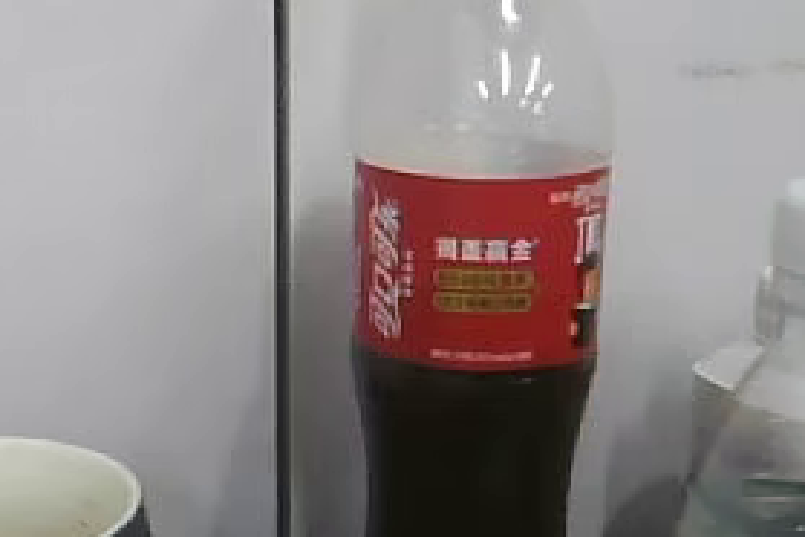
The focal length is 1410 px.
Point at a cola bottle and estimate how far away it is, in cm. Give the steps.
Pixel: (480, 111)
Edge pixels: (356, 232), (604, 232)
Span in pixels = 604 - 356 = 248 px
True span ≈ 5.8 cm
Distance = focal length × true span / span in pixels = 1410 × 5.8 / 248 = 33.0 cm
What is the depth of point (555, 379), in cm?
33.9
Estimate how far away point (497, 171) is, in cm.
32.1
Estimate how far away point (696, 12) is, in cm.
41.8
